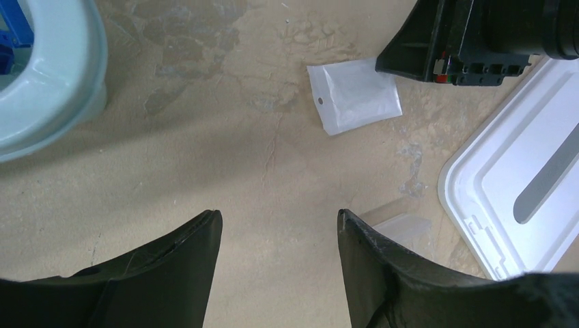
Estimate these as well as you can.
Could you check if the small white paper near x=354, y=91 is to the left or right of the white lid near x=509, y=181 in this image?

left

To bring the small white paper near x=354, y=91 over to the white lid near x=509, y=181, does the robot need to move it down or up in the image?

down

